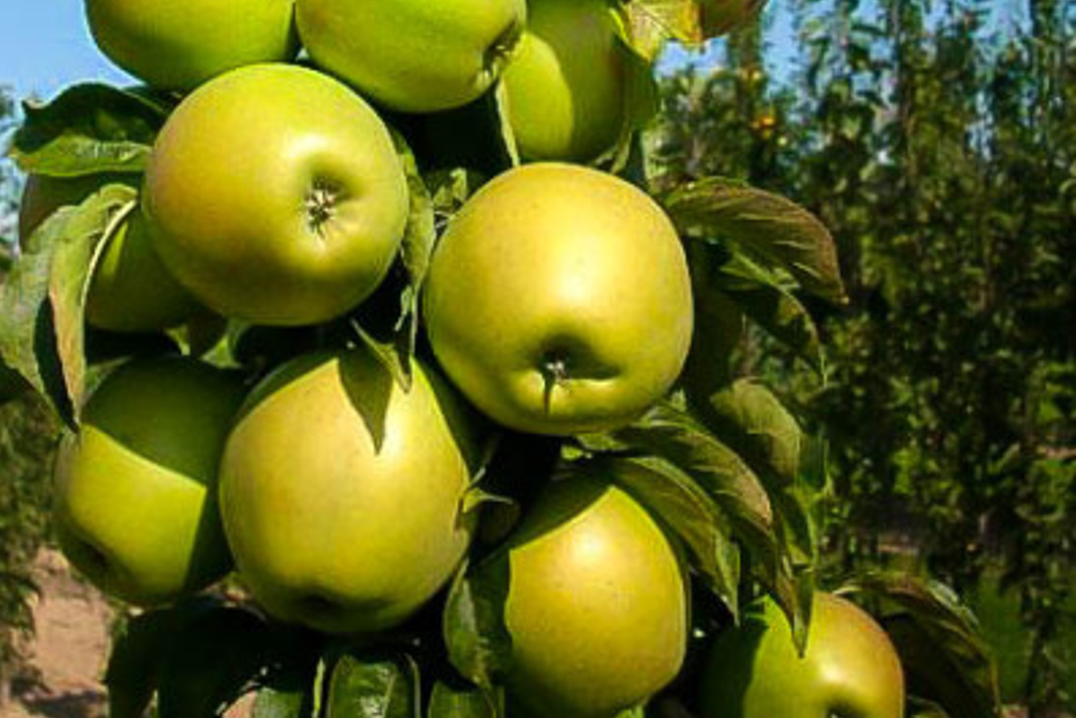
the green apple at column 348, row 491 measured width:
0.077 m
distance camera to the green apple at column 348, row 491:
0.658 m
